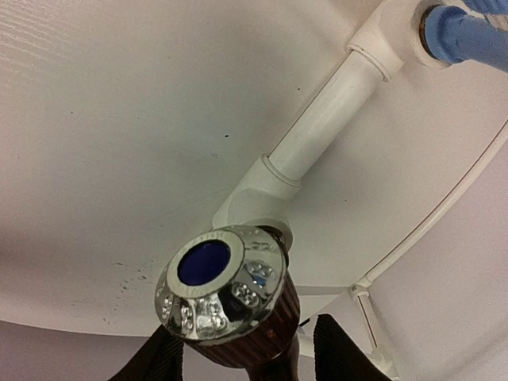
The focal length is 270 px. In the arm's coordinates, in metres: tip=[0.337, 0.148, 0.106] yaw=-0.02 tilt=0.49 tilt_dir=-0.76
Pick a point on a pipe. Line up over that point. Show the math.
Pipe: pixel (357, 78)
Where the gripper would land: (186, 158)
Gap right in the picture: about 0.097 m
Gap up in the picture: about 0.051 m
Picture right, in the arm's axes = (cos(yaw), sin(yaw)) = (cos(-0.02), sin(-0.02)) = (1.000, -0.020)
Picture up, in the arm's axes = (-sin(yaw), cos(yaw)) = (0.020, 1.000)
Move = gap right * picture right + gap up * picture up = 0.097 * (1.000, -0.020) + 0.051 * (0.020, 1.000) = (0.098, 0.049) m
Goal = tip + move = (0.337, 0.148) + (0.098, 0.049) = (0.435, 0.197) m
Length of the move = sqrt(0.098^2 + 0.049^2) = 0.110 m
Lined up before moving (within 0.02 m)? 0.110 >= 0.02, so no
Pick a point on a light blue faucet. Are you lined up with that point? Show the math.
Light blue faucet: pixel (457, 36)
Where the gripper would land: (186, 158)
Gap right in the picture: about 0.105 m
Gap up in the picture: about 0.093 m
Picture right, in the arm's axes = (cos(yaw), sin(yaw)) = (cos(-0.02), sin(-0.02)) = (1.000, -0.020)
Picture up, in the arm's axes = (-sin(yaw), cos(yaw)) = (0.020, 1.000)
Move = gap right * picture right + gap up * picture up = 0.105 * (1.000, -0.020) + 0.093 * (0.020, 1.000) = (0.107, 0.091) m
Goal = tip + move = (0.337, 0.148) + (0.107, 0.091) = (0.444, 0.239) m
Length of the move = sqrt(0.107^2 + 0.091^2) = 0.140 m
Lined up (within 0.02 m)? 0.140 >= 0.02, so no
